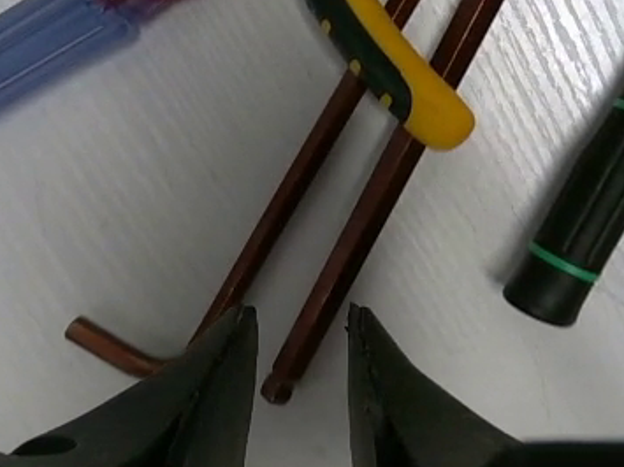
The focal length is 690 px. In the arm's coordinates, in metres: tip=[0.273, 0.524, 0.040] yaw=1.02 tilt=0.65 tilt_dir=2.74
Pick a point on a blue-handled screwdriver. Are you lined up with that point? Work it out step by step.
Blue-handled screwdriver: at (88, 13)
Spot straight below the gripper: (312, 297)
Offset right in the image ≈ -0.047 m
Offset up in the image ≈ 0.065 m
Image right, in the arm's axes = (cos(yaw), sin(yaw)) = (cos(1.02), sin(1.02)) = (0.523, 0.852)
Image up, in the arm's axes = (-sin(yaw), cos(yaw)) = (-0.852, 0.523)
Move = offset right · image right + offset up · image up = -0.047 · (0.523, 0.852) + 0.065 · (-0.852, 0.523) = (-0.080, -0.006) m
New position = tip + move = (0.273, 0.524) + (-0.080, -0.006) = (0.193, 0.518) m
Length of the move = √((-0.080)² + (-0.006)²) = 0.080 m
Lined up (within 0.02 m)? 0.080 ≥ 0.02, so no
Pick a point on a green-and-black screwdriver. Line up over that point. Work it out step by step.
Green-and-black screwdriver: at (607, 183)
Spot straight below the gripper: (312, 297)
Offset right in the image ≈ 0.063 m
Offset up in the image ≈ 0.031 m
Image right, in the arm's axes = (cos(yaw), sin(yaw)) = (cos(1.02), sin(1.02)) = (0.523, 0.852)
Image up, in the arm's axes = (-sin(yaw), cos(yaw)) = (-0.852, 0.523)
Move = offset right · image right + offset up · image up = 0.063 · (0.523, 0.852) + 0.031 · (-0.852, 0.523) = (0.007, 0.070) m
New position = tip + move = (0.273, 0.524) + (0.007, 0.070) = (0.280, 0.594) m
Length of the move = √(0.007² + 0.070²) = 0.070 m
Already lined up (within 0.02 m)? 0.070 ≥ 0.02, so no
